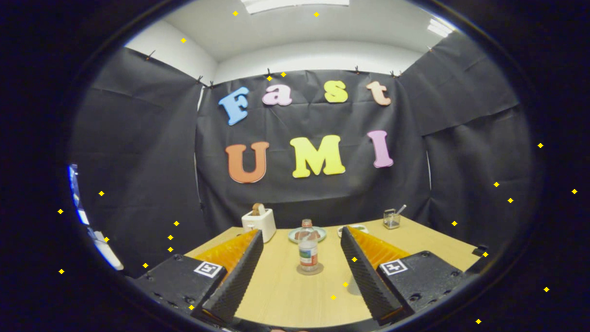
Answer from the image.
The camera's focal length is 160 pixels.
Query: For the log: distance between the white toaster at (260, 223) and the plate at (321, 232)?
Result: 35.1 cm
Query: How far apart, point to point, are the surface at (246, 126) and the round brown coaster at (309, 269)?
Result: 109.2 cm
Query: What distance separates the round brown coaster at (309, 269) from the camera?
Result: 42.7 cm
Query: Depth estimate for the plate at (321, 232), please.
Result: 79.7 cm
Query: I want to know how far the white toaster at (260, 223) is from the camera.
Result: 70.4 cm
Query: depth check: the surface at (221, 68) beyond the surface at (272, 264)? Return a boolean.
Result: true
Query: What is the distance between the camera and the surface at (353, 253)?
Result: 10.4 cm
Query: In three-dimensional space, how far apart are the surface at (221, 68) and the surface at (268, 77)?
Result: 113.4 cm
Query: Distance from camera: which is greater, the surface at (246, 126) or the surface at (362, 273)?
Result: the surface at (246, 126)
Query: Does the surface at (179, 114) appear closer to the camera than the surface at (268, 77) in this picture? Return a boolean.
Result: true
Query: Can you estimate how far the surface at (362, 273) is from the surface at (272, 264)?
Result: 57.7 cm
